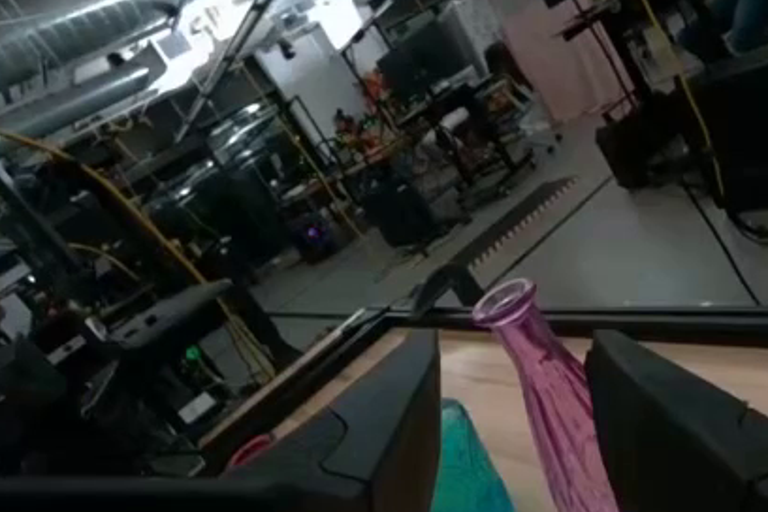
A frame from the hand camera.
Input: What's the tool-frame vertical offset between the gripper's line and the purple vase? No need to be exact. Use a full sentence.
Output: In the eye-in-hand camera, the up/down gap between the gripper's aim and the purple vase is 14 centimetres down.
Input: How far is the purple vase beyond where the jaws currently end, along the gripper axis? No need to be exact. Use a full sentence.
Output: The forward offset of the purple vase from the gripper's fingertips along the gripper's axis is 12 centimetres.
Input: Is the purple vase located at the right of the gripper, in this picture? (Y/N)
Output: Y
